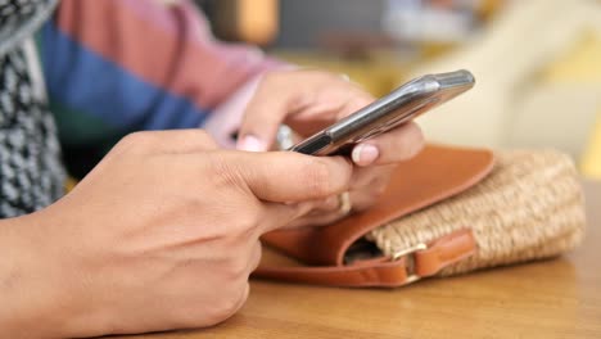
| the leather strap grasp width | 1.7 centimeters |
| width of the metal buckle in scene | 2.2 centimeters |
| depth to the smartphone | 63.0 centimeters |
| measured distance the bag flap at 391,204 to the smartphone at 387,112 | 12.2 centimeters |
